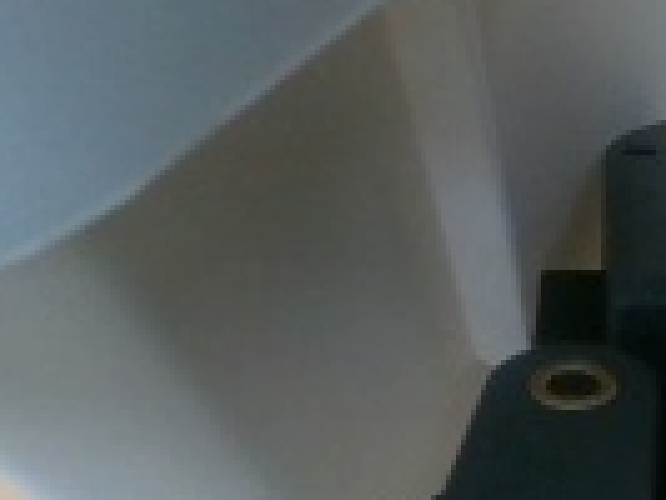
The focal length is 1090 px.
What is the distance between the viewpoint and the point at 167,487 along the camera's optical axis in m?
0.092

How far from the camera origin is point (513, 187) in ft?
0.291

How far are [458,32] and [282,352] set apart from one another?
27 millimetres

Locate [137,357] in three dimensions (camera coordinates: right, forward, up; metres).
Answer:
(-0.013, 0.079, -0.007)

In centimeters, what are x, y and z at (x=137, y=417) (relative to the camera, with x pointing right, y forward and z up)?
(-1.3, 8.4, -1.2)

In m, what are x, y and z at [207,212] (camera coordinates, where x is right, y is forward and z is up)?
(-0.008, 0.073, 0.003)

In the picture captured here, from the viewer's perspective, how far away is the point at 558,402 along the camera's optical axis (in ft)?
0.230

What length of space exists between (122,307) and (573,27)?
0.040m

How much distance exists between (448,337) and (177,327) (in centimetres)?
2.7

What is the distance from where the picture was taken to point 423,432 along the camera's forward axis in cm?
10.1

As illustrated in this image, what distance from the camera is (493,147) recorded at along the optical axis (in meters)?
0.084

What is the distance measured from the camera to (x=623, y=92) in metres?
0.094

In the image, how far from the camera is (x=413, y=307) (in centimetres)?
9.1

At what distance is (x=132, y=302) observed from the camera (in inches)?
2.97

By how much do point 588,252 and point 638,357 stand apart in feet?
0.104

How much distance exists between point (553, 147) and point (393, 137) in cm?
1.7

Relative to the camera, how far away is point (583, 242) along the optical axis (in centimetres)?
10.3
